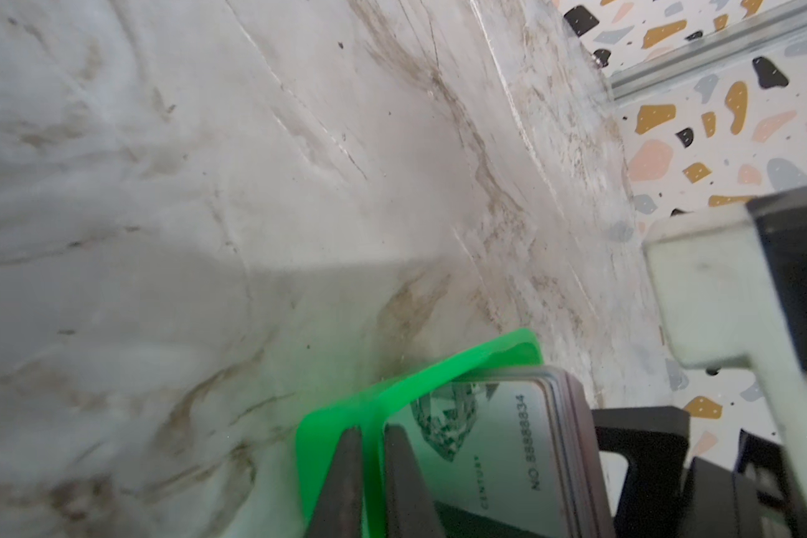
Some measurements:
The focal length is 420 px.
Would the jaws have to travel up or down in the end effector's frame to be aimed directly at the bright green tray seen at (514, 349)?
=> down
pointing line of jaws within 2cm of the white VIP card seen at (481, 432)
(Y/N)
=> N.
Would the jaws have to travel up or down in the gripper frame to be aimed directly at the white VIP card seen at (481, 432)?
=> down
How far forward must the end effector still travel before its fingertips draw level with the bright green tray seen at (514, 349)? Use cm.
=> 5.6
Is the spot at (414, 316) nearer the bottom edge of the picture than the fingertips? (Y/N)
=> N.
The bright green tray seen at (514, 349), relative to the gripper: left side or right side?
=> right
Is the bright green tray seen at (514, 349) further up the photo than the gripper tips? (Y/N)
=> Y.
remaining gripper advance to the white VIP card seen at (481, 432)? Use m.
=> 0.023
